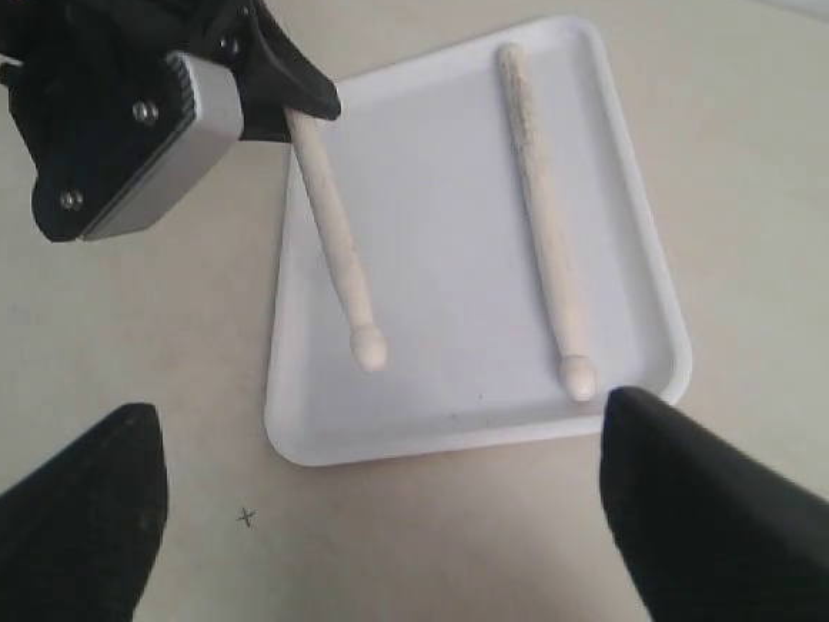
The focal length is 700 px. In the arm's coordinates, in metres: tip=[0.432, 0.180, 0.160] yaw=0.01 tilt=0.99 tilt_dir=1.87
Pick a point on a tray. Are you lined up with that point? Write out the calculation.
Tray: at (458, 393)
Going straight down, the gripper lands at: (565, 598)
Gap right in the picture ≈ -0.036 m
Gap up in the picture ≈ 0.087 m
Picture right, in the arm's axes = (cos(yaw), sin(yaw)) = (cos(0.01), sin(0.01)) = (1.000, 0.010)
Picture up, in the arm's axes = (-sin(yaw), cos(yaw)) = (-0.010, 1.000)
Move = gap right × picture right + gap up × picture up = -0.036 × (1.000, 0.010) + 0.087 × (-0.010, 1.000) = (-0.037, 0.087) m
New position = tip + move = (0.432, 0.180) + (-0.037, 0.087) = (0.395, 0.267) m
Distance to move = √((-0.037)² + 0.087²) = 0.095 m
Lined up (within 0.02 m)? 0.095 ≥ 0.02, so no
